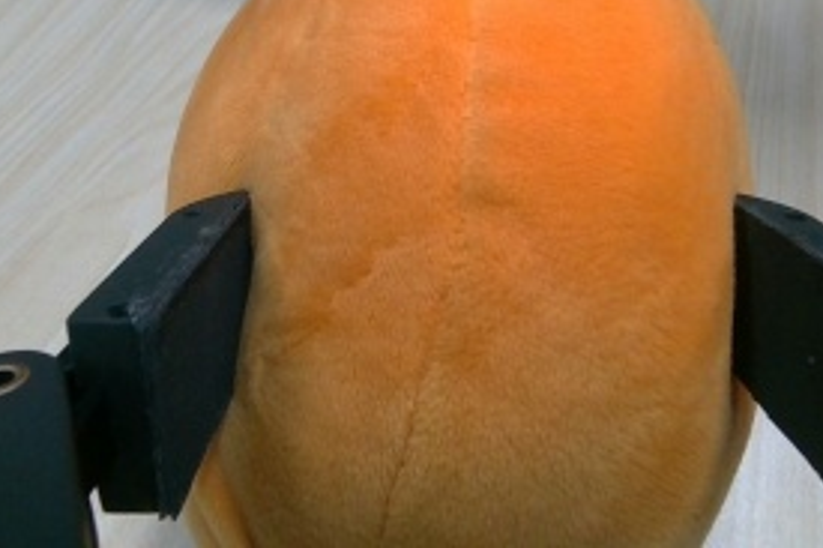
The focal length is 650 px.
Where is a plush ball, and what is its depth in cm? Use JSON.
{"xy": [465, 115], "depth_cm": 7.5}
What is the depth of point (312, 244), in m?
0.078
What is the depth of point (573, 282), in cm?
7.4
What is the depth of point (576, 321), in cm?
7.3
